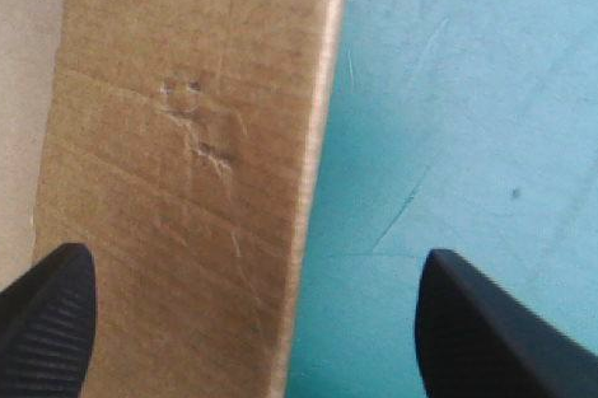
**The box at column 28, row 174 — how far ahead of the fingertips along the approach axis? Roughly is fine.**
Estimated 0.12 metres.

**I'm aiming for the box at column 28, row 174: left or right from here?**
The answer is left.

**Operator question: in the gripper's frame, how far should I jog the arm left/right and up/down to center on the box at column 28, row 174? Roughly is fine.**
Shift 0.09 metres to the left and 0.03 metres down.

